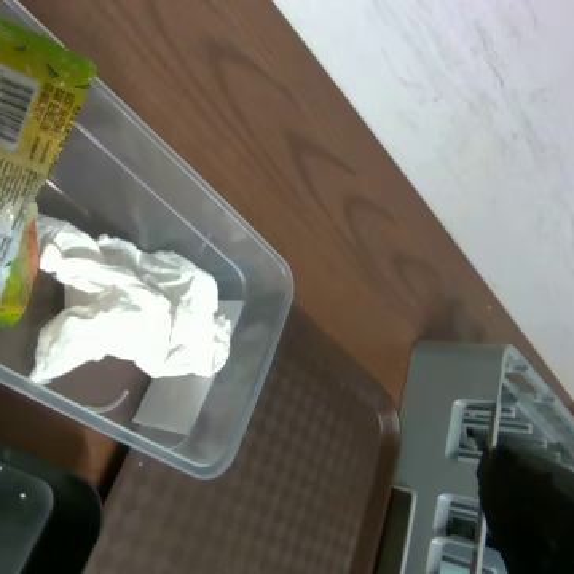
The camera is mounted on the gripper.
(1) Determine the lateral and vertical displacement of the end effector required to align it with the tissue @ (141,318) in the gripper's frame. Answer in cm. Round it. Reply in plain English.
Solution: You'd move 5 centimetres left and 7 centimetres down.
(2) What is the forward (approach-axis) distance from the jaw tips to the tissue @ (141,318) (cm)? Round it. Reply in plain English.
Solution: Estimated 18 centimetres.
